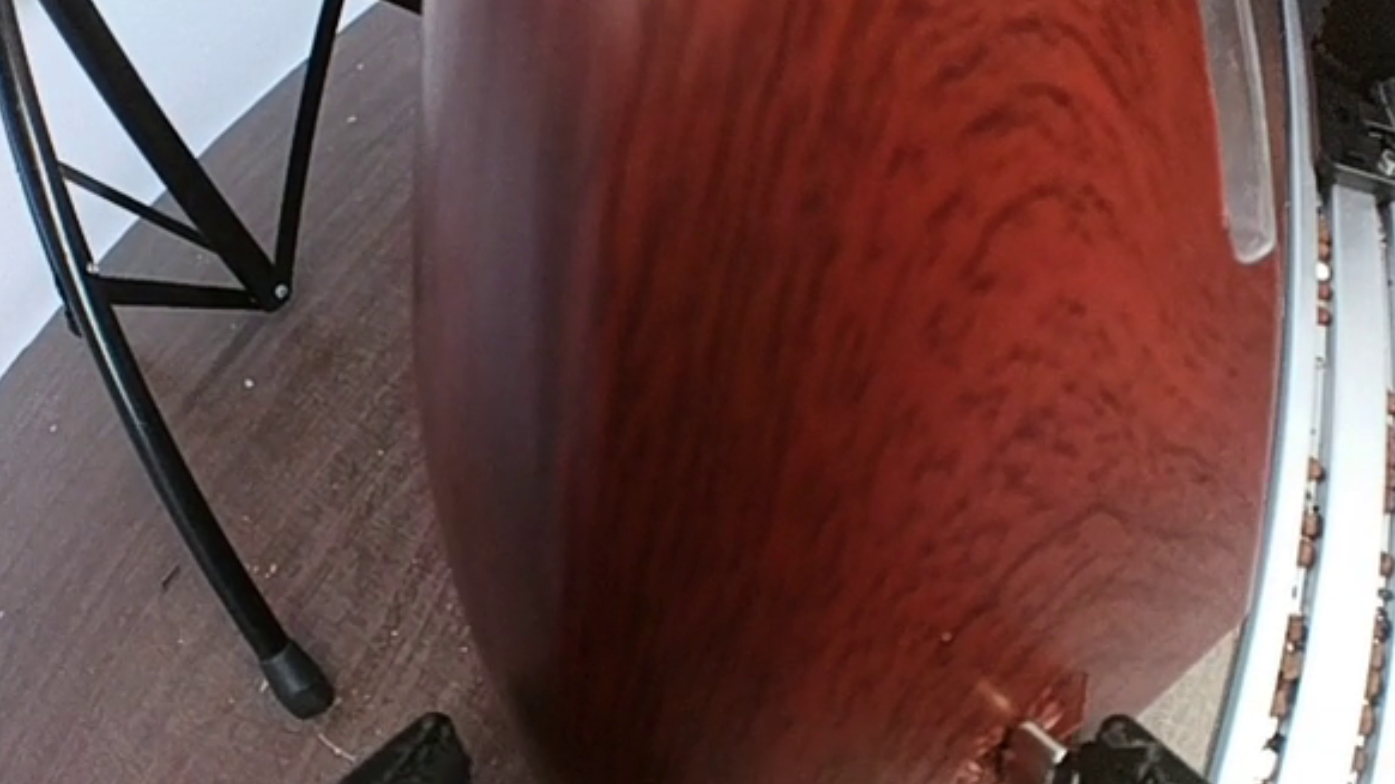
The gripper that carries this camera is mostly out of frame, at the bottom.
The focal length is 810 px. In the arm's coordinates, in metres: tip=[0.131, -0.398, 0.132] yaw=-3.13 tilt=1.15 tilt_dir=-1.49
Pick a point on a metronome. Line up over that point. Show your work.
Metronome: pixel (844, 281)
Going straight down, the gripper lands at: (775, 772)
Gap right in the image: about 0.016 m
Gap up in the image: about 0.017 m
Image right, in the arm's axes = (cos(yaw), sin(yaw)) = (cos(-3.13), sin(-3.13)) = (-1.000, -0.012)
Image up, in the arm's axes = (-sin(yaw), cos(yaw)) = (0.012, -1.000)
Move = gap right * image right + gap up * image up = 0.016 * (-1.000, -0.012) + 0.017 * (0.012, -1.000) = (-0.016, -0.017) m
Goal = tip + move = (0.131, -0.398) + (-0.016, -0.017) = (0.115, -0.415) m
Distance to move = sqrt((-0.016)^2 + (-0.017)^2) = 0.023 m
Lined up already (within 0.02 m)? 0.023 >= 0.02, so no
